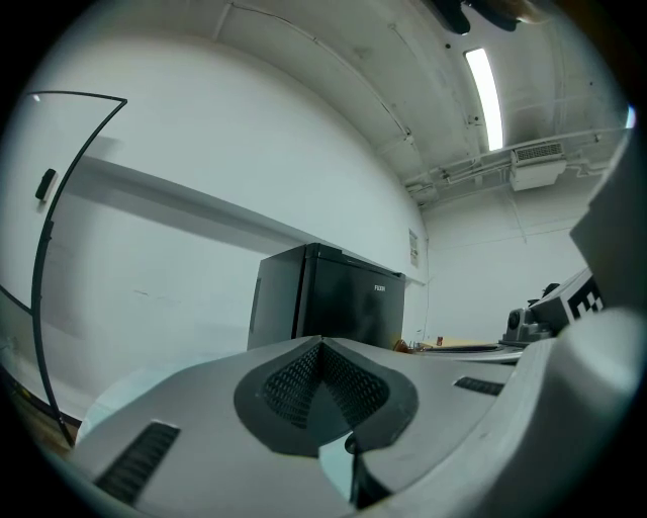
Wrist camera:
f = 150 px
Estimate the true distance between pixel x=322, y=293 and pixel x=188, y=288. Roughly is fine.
Looks like 718mm.
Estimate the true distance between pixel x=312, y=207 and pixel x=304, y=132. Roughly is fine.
Looks like 664mm.
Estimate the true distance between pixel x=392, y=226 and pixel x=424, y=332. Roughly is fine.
Looks like 2007mm.
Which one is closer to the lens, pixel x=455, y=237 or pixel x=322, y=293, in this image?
Pixel x=322, y=293 is closer.
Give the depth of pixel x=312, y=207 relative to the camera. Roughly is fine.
Its depth is about 945mm.
